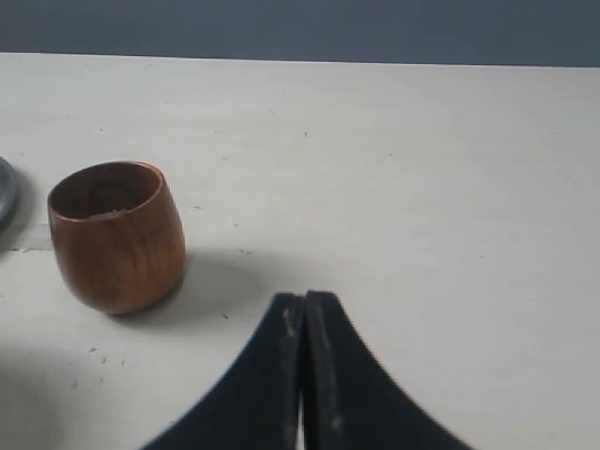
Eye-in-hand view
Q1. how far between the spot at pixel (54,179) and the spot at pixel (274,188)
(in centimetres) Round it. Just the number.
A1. 19

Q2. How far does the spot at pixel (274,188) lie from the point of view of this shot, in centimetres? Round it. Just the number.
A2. 46

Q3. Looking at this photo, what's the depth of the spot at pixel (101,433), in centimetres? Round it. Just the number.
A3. 30

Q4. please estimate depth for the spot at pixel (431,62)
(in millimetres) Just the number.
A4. 865

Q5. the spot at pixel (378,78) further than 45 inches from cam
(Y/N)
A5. N

